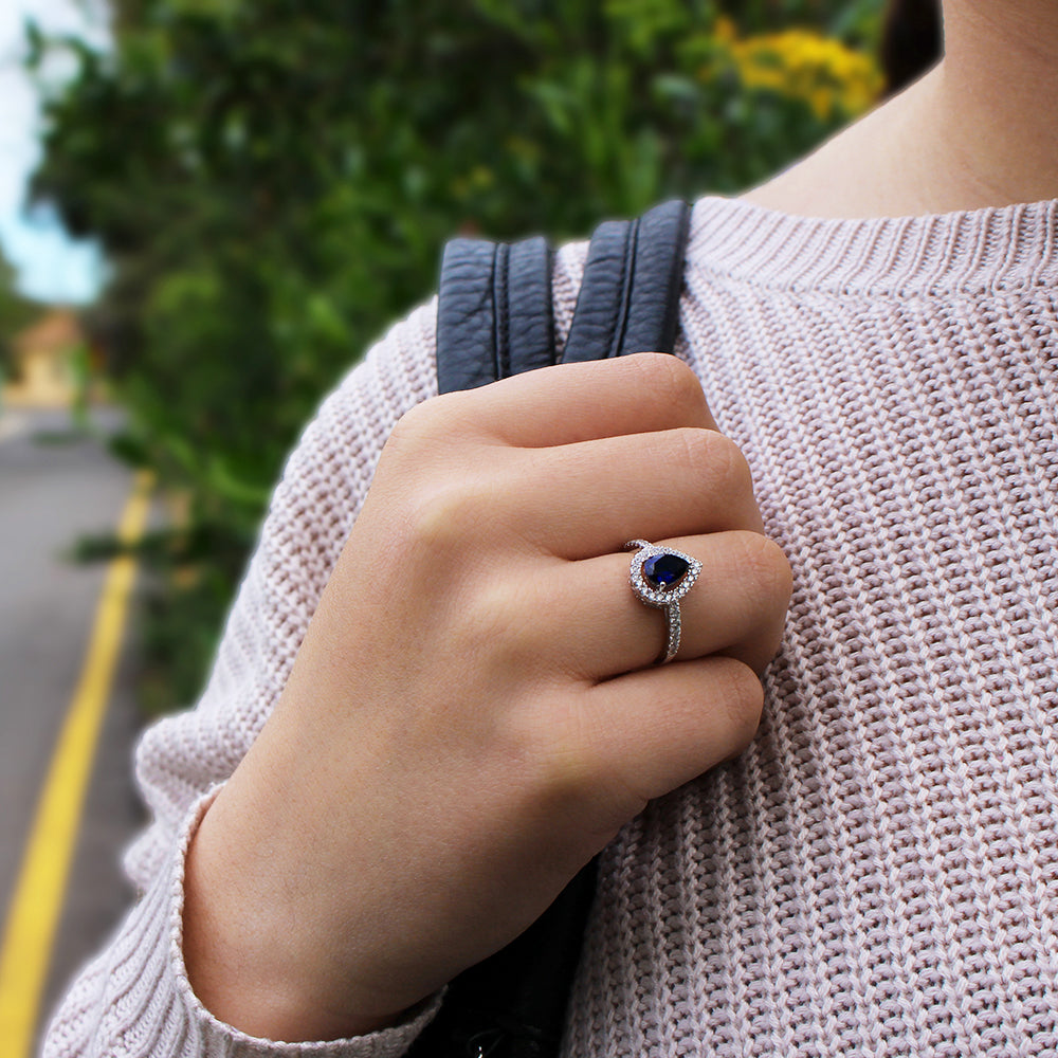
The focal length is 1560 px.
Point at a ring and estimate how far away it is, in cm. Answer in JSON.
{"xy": [662, 584], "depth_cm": 23.4}
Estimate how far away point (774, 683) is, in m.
0.257
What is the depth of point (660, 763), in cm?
23.5
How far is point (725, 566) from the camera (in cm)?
23.8
